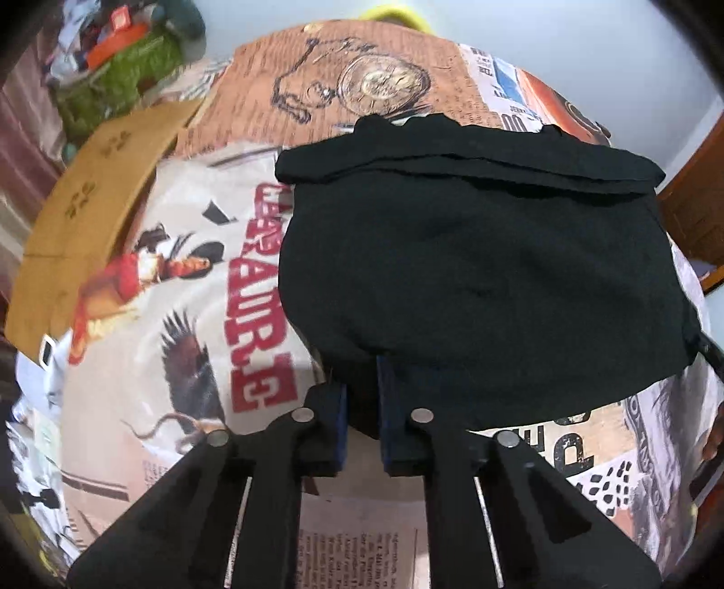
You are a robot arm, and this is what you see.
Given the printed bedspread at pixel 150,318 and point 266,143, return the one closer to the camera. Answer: The printed bedspread at pixel 150,318 is in front.
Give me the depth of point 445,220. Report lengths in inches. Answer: Its depth is about 6.2 inches.
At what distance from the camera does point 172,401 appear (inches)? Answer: Somewhere near 4.7 inches.
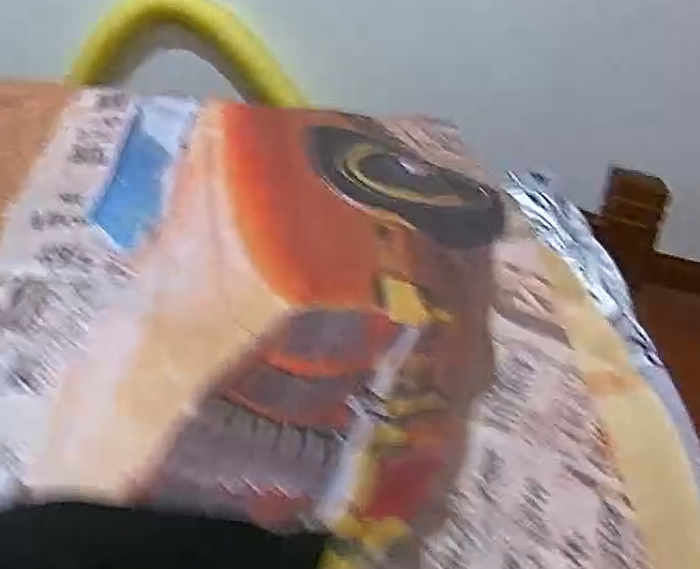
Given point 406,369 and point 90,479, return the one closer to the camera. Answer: Point 90,479 is in front.
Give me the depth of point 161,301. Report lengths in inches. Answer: Its depth is about 13.3 inches.
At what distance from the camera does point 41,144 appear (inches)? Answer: Somewhere near 19.2 inches.
